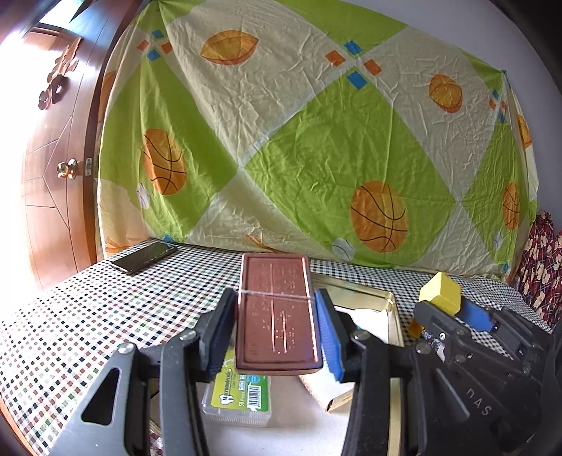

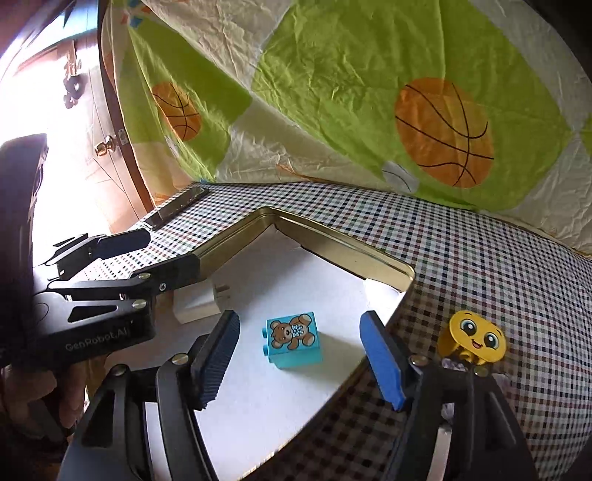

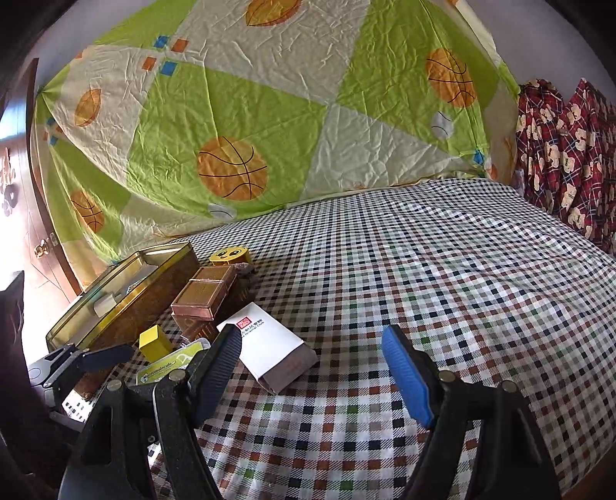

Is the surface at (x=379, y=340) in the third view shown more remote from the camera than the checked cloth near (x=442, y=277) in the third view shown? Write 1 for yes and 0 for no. 0
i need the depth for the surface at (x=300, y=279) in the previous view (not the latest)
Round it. 24 cm
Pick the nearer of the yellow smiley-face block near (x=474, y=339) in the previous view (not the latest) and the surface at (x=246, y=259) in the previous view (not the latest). the yellow smiley-face block near (x=474, y=339) in the previous view (not the latest)
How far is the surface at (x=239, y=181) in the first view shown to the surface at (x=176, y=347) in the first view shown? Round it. 43 cm
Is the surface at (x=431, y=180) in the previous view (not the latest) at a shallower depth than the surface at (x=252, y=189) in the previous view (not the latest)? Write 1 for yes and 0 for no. 1
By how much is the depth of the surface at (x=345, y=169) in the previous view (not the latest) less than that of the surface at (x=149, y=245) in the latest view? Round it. 19 cm
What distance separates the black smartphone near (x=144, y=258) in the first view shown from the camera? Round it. 39 cm
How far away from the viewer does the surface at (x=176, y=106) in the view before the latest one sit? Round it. 36 cm
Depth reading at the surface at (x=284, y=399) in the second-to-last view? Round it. 15 cm
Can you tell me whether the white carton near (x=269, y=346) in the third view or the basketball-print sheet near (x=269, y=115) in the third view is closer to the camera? the white carton
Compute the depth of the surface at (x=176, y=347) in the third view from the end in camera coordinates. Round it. 7 cm
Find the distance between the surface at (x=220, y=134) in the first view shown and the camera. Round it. 42 cm
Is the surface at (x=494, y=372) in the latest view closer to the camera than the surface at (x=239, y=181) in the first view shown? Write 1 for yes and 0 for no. 1
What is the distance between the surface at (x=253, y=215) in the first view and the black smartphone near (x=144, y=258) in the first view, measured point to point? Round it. 26 cm
